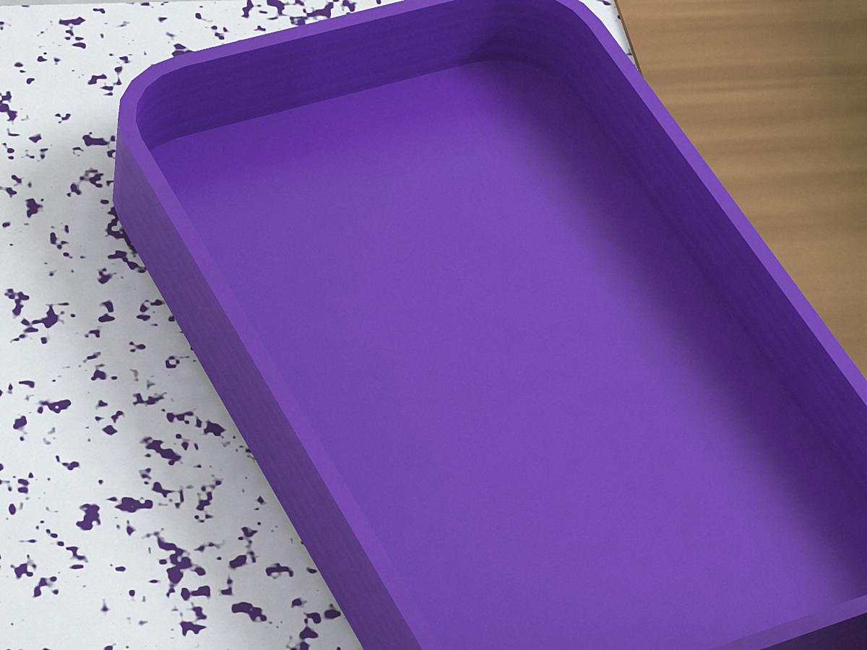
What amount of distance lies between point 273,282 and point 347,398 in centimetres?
3.8

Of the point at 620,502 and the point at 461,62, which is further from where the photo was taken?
the point at 461,62

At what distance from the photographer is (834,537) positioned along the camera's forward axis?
696 mm

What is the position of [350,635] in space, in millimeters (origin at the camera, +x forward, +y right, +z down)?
(668, -18, 66)

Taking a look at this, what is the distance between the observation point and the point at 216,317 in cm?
69.3

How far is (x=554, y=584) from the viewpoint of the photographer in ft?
2.223

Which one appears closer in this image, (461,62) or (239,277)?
(239,277)

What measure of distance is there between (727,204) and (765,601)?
10.0cm

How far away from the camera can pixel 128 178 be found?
28.50 inches

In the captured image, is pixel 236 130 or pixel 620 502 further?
pixel 236 130

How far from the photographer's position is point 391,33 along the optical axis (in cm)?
76.4

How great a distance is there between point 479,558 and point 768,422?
8.1 centimetres

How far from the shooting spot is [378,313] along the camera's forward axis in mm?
725

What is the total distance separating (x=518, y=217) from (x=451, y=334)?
0.043m

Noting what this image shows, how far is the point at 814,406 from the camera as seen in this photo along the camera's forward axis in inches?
28.07

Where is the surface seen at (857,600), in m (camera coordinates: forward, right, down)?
(0.655, 0.088, 0.057)

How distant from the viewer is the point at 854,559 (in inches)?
27.26

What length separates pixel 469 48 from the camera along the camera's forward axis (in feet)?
2.563

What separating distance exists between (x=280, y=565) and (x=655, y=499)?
0.280 ft

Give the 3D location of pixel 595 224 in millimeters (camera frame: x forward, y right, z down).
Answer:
(753, 39, -24)
